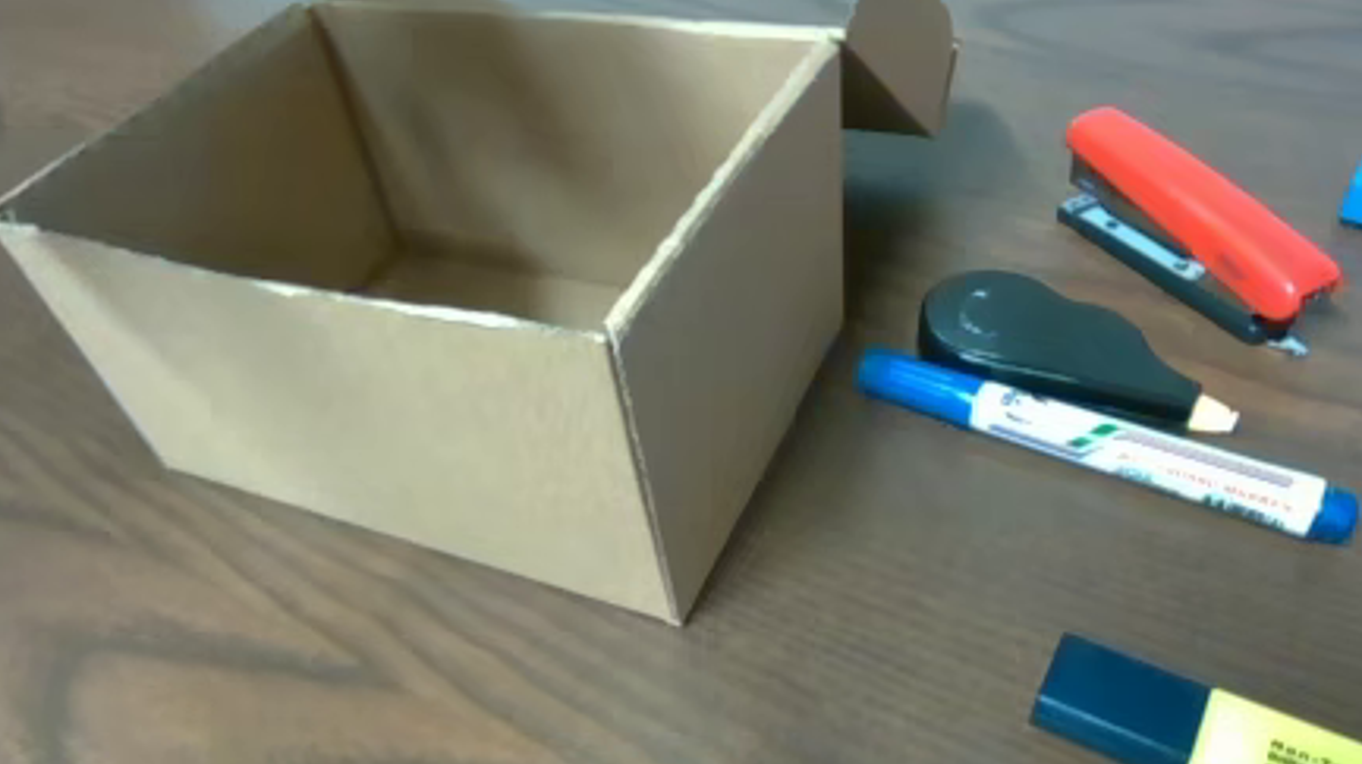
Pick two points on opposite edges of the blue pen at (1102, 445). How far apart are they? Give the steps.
Real size ≈ 13.8 cm
Endpoints: (861, 374), (1358, 522)
Apparent size = √((1358 − 861)² + (522 − 374)²) = 519 px
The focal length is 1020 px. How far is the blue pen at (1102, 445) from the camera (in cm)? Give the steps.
Distance from the camera = focal length × real size ÷ apparent size = 1020 × 13.8 ÷ 519 = 27.1 cm
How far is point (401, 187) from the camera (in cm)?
39.2
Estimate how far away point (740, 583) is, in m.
0.280
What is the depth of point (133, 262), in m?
0.246
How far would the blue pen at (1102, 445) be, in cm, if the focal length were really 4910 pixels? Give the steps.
Distance from the camera = focal length × real size ÷ apparent size = 4910 × 13.8 ÷ 519 = 130.6 cm
